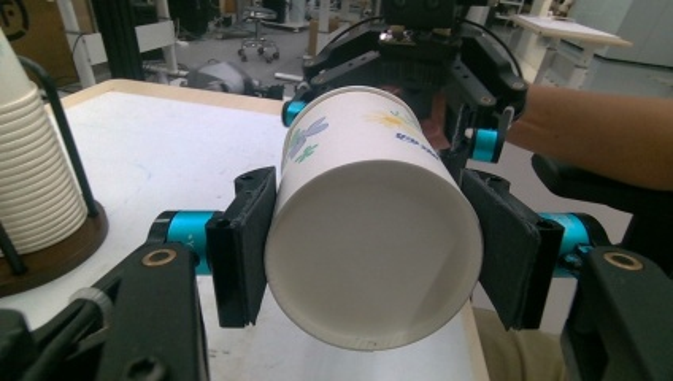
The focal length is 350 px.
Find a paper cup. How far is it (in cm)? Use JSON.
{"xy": [372, 259], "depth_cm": 8.0}
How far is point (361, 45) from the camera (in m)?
0.218
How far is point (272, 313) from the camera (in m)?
0.237
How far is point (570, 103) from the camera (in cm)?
30.1
